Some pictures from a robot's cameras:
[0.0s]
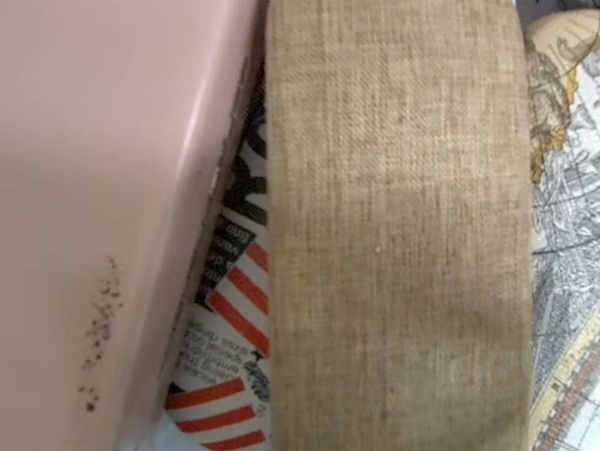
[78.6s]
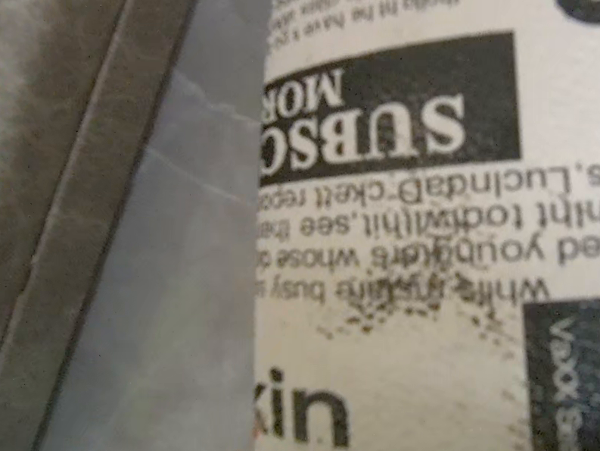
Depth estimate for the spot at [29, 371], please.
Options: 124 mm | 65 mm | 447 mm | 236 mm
124 mm

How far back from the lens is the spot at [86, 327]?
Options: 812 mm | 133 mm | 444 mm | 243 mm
133 mm

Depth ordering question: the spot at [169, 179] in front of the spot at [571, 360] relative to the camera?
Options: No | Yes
No

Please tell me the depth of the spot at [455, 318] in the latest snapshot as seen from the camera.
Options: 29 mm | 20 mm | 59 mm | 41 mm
59 mm

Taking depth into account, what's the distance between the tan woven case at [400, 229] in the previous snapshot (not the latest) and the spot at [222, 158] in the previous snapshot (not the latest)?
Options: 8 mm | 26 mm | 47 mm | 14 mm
47 mm

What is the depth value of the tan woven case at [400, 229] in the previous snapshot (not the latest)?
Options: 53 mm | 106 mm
106 mm

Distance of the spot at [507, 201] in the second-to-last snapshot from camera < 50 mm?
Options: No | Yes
No

